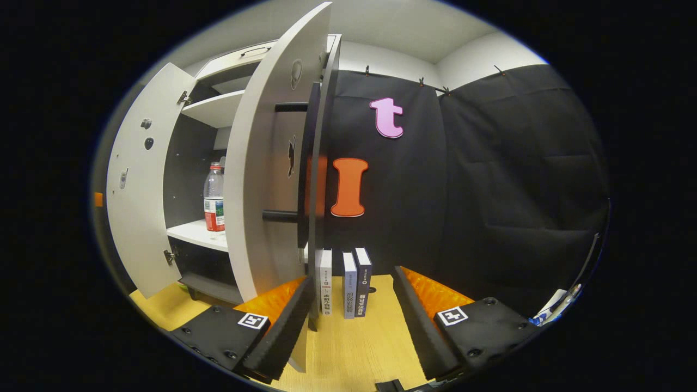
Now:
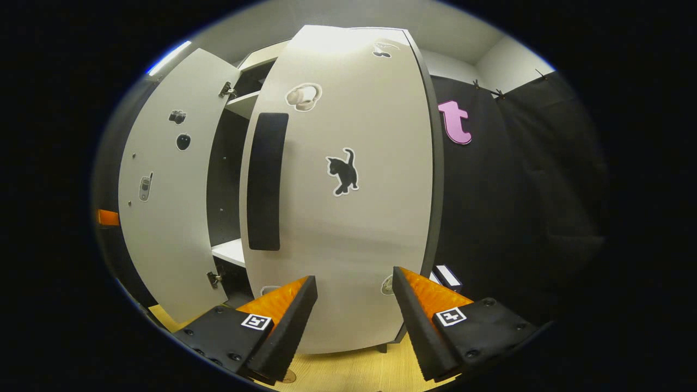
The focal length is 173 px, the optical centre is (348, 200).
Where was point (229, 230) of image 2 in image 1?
[181, 215]
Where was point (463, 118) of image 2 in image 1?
[396, 114]
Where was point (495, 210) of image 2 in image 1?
[425, 199]
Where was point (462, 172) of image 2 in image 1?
[388, 164]
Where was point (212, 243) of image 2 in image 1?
[167, 225]
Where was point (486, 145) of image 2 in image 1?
[418, 138]
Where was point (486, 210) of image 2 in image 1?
[415, 199]
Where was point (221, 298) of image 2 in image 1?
[176, 275]
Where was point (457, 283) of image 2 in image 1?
[368, 262]
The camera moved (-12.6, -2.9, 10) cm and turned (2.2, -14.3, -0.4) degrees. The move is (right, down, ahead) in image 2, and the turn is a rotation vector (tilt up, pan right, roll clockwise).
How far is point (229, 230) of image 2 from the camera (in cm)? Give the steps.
In image 1: (181, 215)
Lens distortion: too large to triangulate
Depth by eye ≈ 43.3 cm
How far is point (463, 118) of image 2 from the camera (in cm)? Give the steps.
In image 1: (396, 114)
Lens distortion: too large to triangulate
Depth by eye ≈ 68.0 cm
